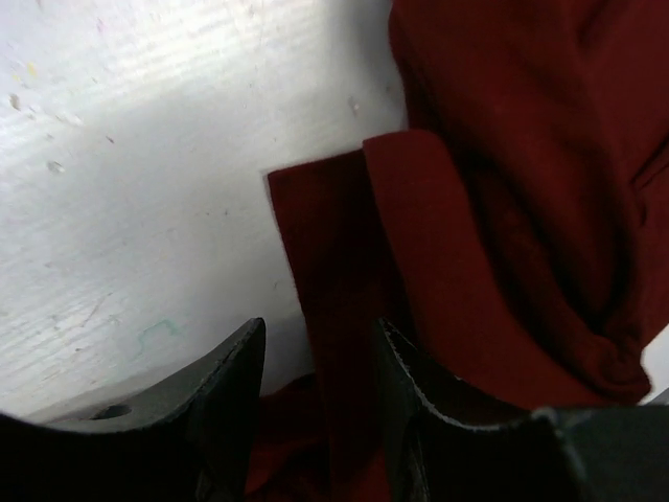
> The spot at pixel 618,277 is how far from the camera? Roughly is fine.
Somewhere near 16 cm.
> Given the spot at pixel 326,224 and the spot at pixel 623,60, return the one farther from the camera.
The farther one is the spot at pixel 623,60.
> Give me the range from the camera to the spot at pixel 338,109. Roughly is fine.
The spot at pixel 338,109 sits about 14 cm away.
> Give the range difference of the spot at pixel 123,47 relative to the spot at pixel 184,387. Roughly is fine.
Roughly 3 cm farther from the camera.
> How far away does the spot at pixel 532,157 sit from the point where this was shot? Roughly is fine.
14 cm, roughly.
